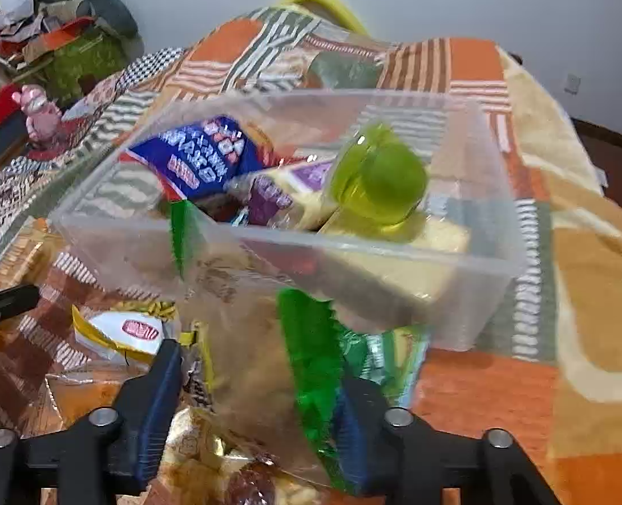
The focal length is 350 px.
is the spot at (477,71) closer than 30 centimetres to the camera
No.
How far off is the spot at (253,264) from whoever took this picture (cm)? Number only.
11
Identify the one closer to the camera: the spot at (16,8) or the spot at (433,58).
spot at (433,58)
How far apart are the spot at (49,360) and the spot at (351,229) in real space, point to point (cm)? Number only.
22
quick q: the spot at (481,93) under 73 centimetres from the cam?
Yes.
